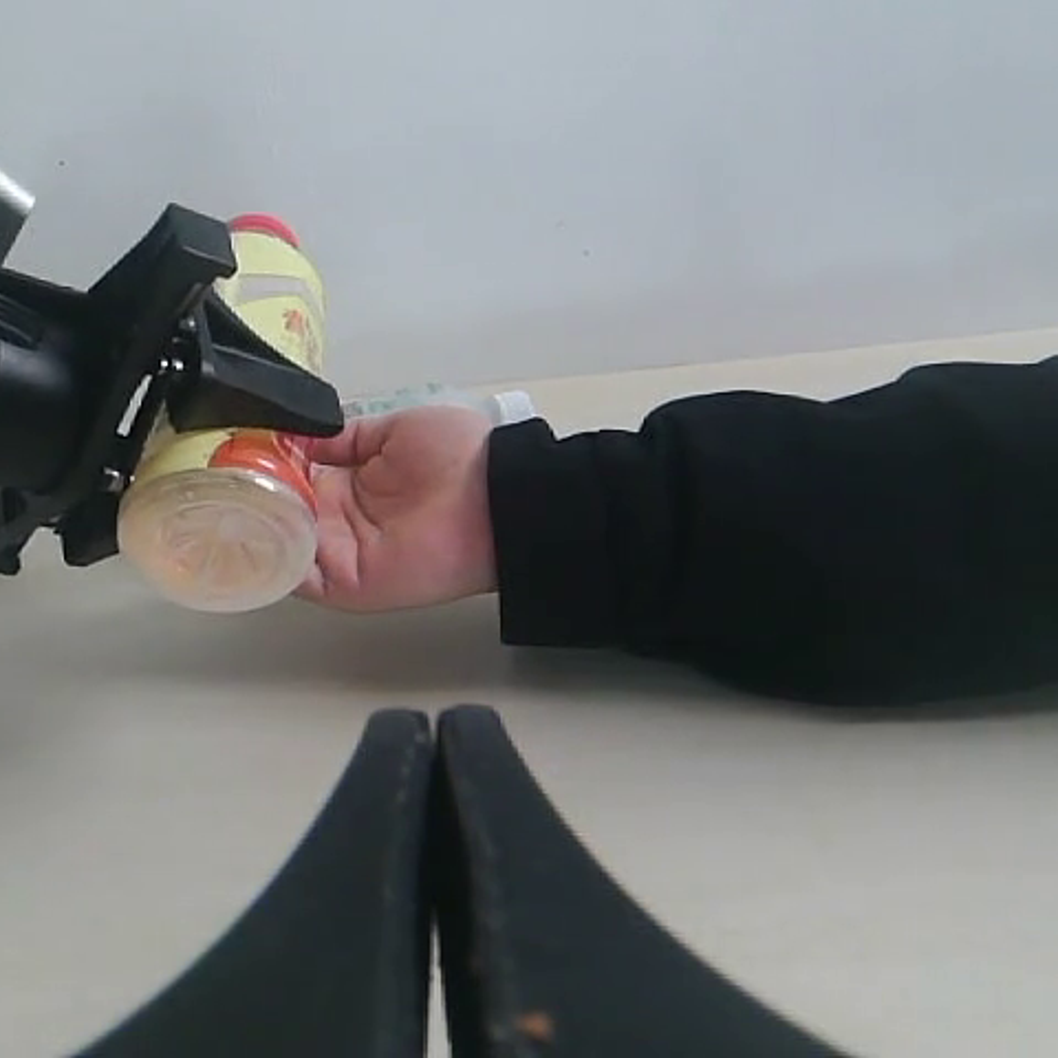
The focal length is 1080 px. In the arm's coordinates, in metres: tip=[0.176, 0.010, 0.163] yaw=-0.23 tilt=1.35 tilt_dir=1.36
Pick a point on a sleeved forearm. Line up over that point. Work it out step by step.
Sleeved forearm: at (821, 541)
Where the gripper would land: below the picture
Gap right in the picture ≈ 0.123 m
Gap up in the picture ≈ 0.211 m
Picture right, in the arm's axes = (cos(yaw), sin(yaw)) = (cos(-0.23), sin(-0.23)) = (0.974, -0.228)
Picture up, in the arm's axes = (-sin(yaw), cos(yaw)) = (0.228, 0.974)
Move = gap right * picture right + gap up * picture up = 0.123 * (0.974, -0.228) + 0.211 * (0.228, 0.974) = (0.168, 0.177) m
New position = tip + move = (0.176, 0.010) + (0.168, 0.177) = (0.344, 0.187) m
Length of the move = sqrt(0.168^2 + 0.177^2) = 0.244 m
Lined up to begin with (within 0.02 m)? 0.244 >= 0.02, so no
